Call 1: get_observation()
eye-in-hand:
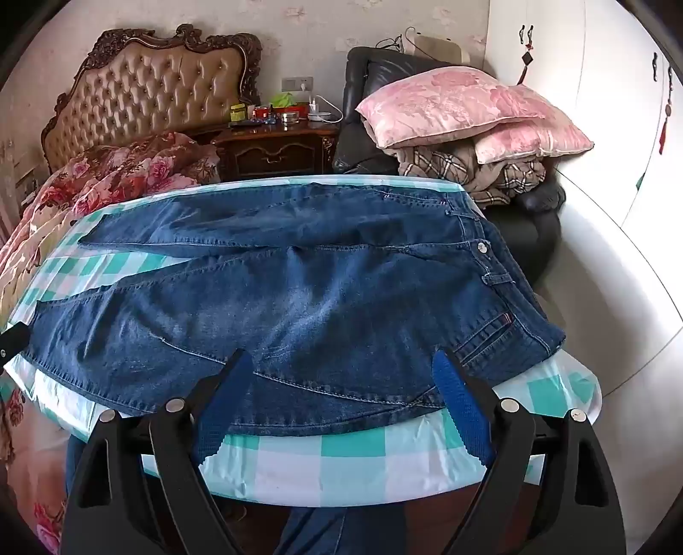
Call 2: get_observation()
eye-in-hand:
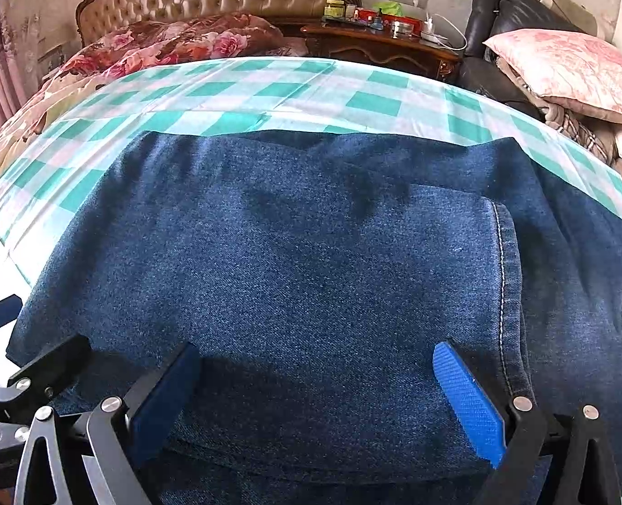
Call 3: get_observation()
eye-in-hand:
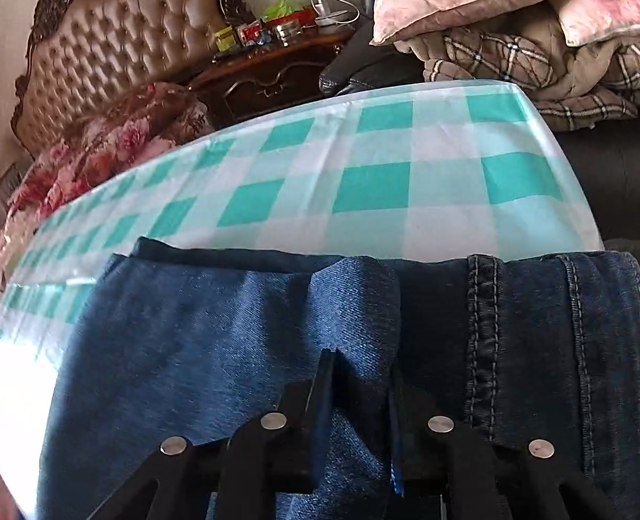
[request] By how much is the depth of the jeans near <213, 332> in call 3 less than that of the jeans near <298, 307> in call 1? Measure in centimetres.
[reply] 12.4 centimetres.
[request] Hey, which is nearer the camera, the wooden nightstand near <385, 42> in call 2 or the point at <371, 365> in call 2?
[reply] The point at <371, 365> in call 2.
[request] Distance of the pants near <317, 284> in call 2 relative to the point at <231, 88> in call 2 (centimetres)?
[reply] Approximately 32.5 centimetres.
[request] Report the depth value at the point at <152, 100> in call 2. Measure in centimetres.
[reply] Approximately 33.7 centimetres.
